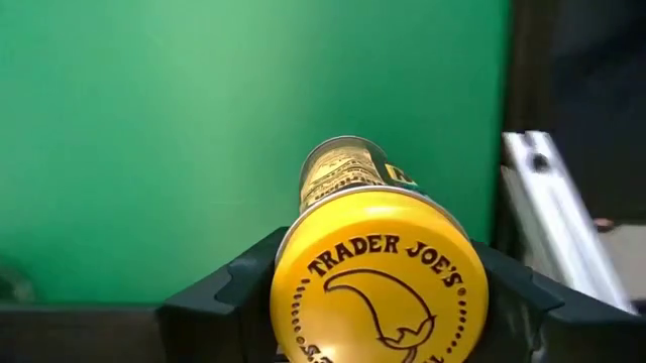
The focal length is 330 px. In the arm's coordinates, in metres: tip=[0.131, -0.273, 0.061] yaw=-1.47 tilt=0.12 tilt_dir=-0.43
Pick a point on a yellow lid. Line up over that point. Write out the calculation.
Yellow lid: pixel (380, 297)
Spot straight below the gripper: (356, 241)
Error right in the picture: about -0.001 m
Error up in the picture: about 0.006 m, after correcting for the viewing angle (in raw pixels, the point is below the landing spot)
Picture right, in the arm's axes = (cos(yaw), sin(yaw)) = (cos(-1.47), sin(-1.47)) = (0.101, -0.995)
Picture up, in the arm's axes = (-sin(yaw), cos(yaw)) = (0.995, 0.101)
Move = error right * picture right + error up * picture up = -0.001 * (0.101, -0.995) + 0.006 * (0.995, 0.101) = (0.006, 0.002) m
Goal = tip + move = (0.131, -0.273) + (0.006, 0.002) = (0.137, -0.271) m
Distance to move = sqrt(0.006^2 + 0.002^2) = 0.006 m
Lined up before moving (within 0.02 m)? 0.006 < 0.02, so yes
